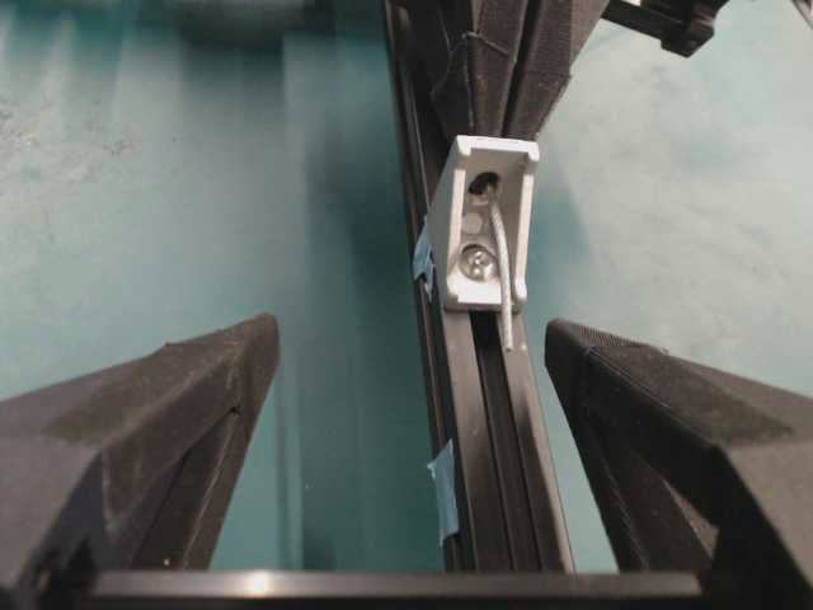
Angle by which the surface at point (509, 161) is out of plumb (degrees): 3°
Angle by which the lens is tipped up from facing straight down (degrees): 39°
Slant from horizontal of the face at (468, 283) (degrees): 3°
